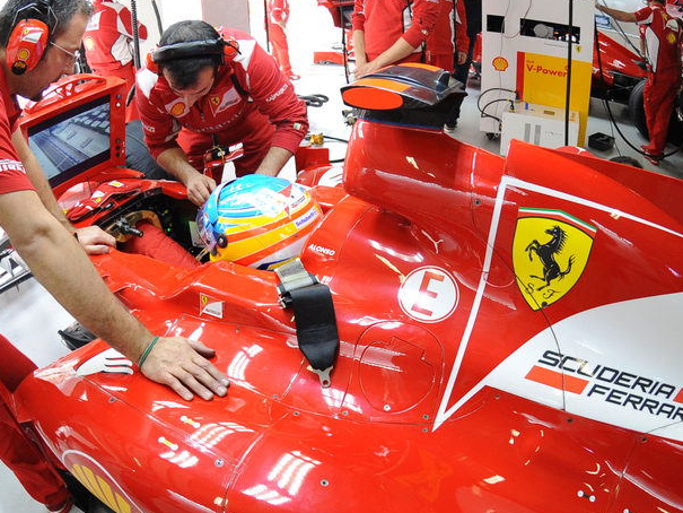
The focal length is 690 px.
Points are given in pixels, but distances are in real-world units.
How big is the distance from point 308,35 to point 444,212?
9.37 m

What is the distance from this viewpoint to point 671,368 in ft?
5.37

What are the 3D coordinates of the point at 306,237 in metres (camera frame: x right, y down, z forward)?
(-0.12, -0.06, 2.38)

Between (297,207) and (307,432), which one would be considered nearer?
(307,432)

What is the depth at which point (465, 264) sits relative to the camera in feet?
6.12

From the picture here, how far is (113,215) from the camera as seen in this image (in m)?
2.91

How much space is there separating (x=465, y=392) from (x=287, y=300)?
0.57 metres

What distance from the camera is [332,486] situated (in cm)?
161

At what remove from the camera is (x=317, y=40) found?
33.9 feet

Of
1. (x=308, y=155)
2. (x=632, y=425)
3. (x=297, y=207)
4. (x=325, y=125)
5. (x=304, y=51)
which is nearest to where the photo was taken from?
(x=632, y=425)

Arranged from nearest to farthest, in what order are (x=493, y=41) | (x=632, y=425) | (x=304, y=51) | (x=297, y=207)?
(x=632, y=425) → (x=297, y=207) → (x=493, y=41) → (x=304, y=51)

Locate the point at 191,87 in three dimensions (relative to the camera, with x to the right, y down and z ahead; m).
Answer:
(-0.61, -0.68, 2.81)

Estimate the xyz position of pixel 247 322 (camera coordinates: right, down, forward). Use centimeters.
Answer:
(-28, 20, 208)

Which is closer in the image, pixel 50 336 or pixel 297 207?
pixel 297 207

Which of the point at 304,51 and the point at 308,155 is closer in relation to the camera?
the point at 308,155

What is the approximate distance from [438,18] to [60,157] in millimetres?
2655

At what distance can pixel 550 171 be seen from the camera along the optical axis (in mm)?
1750

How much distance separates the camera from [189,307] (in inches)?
86.3

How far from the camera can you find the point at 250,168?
3.67m

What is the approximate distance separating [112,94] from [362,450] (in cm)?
229

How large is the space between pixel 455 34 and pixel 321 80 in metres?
2.85

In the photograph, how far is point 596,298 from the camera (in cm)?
170

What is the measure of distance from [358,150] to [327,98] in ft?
17.0
